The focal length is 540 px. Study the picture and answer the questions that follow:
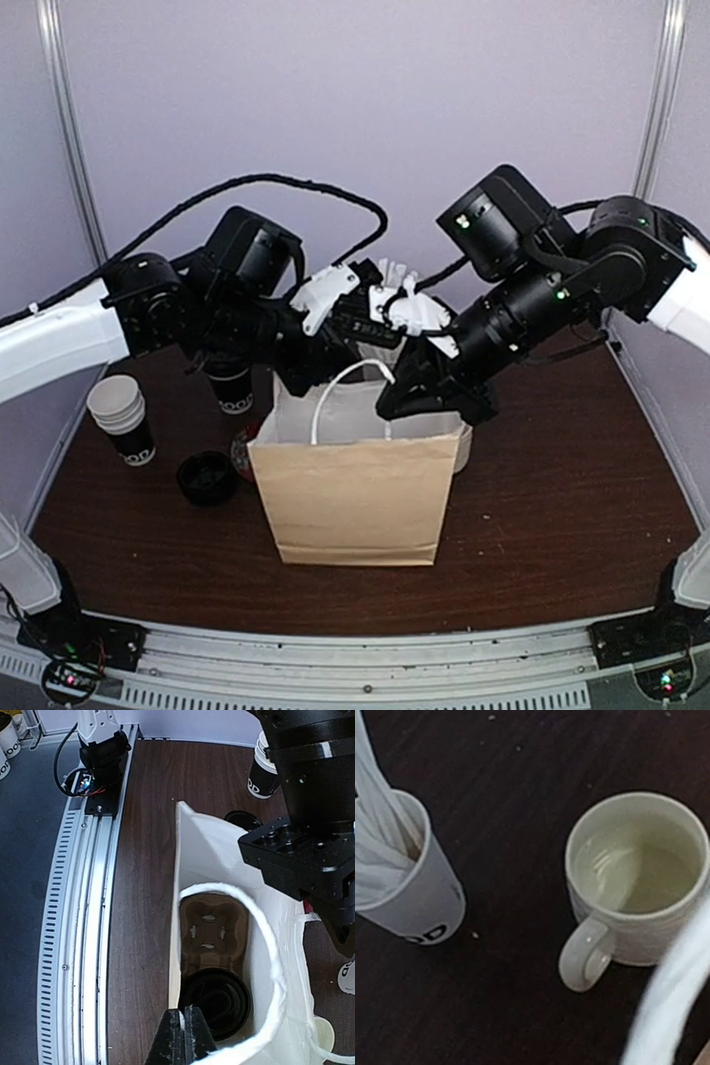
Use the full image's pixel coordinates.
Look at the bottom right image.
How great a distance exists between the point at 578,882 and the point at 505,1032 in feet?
0.41

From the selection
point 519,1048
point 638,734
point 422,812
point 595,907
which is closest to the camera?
point 595,907

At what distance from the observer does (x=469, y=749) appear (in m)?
0.50

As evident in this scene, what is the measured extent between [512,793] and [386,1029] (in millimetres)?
226

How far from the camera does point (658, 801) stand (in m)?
0.34

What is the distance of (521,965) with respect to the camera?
1.322 feet

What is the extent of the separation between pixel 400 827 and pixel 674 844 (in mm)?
191

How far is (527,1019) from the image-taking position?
15.15 inches

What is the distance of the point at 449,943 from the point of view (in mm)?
425

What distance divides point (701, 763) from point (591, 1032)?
24.7cm

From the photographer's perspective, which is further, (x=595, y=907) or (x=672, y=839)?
(x=672, y=839)

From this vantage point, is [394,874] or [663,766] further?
[663,766]

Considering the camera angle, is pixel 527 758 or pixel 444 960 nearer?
pixel 444 960

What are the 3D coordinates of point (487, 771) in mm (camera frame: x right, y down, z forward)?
(-42, -106, 488)

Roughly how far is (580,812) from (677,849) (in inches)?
4.13

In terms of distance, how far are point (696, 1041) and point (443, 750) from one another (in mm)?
353

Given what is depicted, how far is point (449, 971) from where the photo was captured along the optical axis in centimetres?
41.4

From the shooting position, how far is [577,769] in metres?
0.47

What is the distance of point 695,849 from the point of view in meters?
0.34

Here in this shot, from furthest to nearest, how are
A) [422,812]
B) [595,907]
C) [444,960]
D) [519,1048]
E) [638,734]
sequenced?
1. [638,734]
2. [444,960]
3. [519,1048]
4. [422,812]
5. [595,907]

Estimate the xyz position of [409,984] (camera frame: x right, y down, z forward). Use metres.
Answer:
(-0.099, 0.077, 0.418)

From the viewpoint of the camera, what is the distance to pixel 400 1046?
1.306 feet

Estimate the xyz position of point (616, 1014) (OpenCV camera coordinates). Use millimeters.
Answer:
(58, 91, 370)
